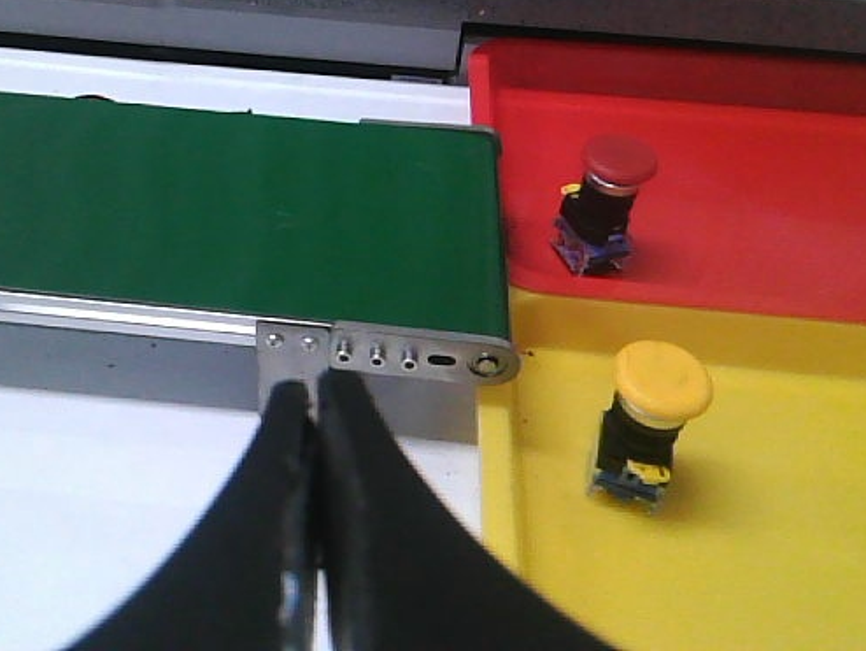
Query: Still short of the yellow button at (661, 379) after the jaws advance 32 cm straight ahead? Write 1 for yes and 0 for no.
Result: 0
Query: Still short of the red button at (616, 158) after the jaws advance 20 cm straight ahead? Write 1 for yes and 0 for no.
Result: 1
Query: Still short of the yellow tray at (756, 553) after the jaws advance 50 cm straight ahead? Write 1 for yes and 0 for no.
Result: 0
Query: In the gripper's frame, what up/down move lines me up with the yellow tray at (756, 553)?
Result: 194 mm down.
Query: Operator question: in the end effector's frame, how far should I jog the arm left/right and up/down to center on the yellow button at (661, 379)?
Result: 135 mm to the right and 112 mm down.
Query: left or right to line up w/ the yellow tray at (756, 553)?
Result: Right.
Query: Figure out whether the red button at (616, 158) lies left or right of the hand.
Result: Right.
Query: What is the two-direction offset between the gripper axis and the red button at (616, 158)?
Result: 153 mm to the right and 61 mm down.
